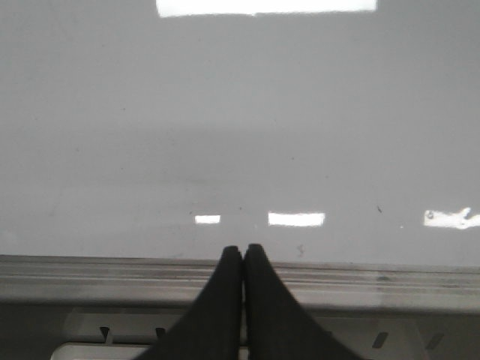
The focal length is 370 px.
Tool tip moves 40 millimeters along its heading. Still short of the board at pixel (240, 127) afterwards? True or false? true
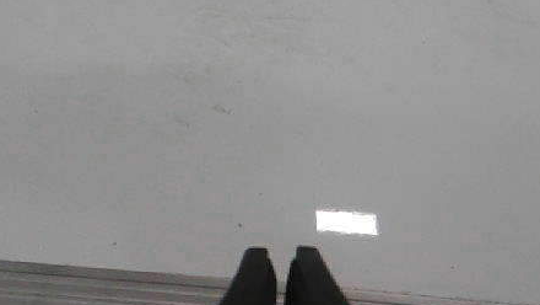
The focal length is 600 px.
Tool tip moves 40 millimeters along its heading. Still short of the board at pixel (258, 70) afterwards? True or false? true
